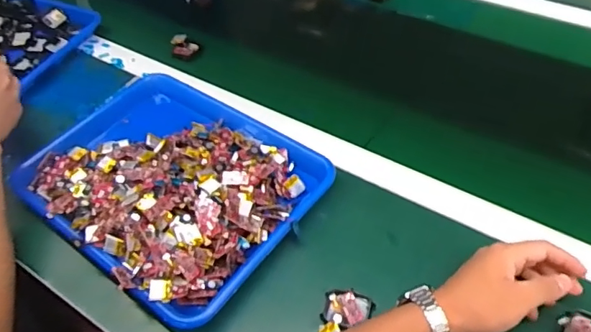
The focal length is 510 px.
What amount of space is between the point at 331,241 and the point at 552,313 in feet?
0.722

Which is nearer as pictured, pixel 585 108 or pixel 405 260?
pixel 405 260

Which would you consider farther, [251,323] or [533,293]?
[251,323]

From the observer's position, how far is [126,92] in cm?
69.4

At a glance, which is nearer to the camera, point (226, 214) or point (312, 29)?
point (226, 214)

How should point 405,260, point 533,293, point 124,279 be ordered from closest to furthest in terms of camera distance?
point 533,293 < point 124,279 < point 405,260

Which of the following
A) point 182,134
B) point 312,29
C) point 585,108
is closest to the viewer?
point 182,134

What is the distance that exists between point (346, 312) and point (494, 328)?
132 millimetres

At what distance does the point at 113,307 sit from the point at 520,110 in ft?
3.708

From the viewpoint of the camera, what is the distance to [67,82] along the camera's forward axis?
757 millimetres

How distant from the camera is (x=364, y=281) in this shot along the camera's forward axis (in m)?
0.541

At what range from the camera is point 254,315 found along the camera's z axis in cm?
51.7

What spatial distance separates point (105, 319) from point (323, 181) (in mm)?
274

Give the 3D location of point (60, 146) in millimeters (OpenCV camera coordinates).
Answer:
(-298, -25, 645)

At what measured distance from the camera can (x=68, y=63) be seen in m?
0.767

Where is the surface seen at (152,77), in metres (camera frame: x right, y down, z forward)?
(-0.201, -0.124, 0.715)

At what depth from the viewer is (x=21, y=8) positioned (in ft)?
2.724

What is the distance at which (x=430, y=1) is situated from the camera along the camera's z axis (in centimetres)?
84.8

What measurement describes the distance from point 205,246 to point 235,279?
0.046 m

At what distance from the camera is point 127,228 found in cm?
52.3

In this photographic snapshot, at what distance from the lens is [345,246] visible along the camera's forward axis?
0.552 m

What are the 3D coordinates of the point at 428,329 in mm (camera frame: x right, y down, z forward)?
(109, 134, 420)

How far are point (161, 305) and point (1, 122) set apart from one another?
0.962ft
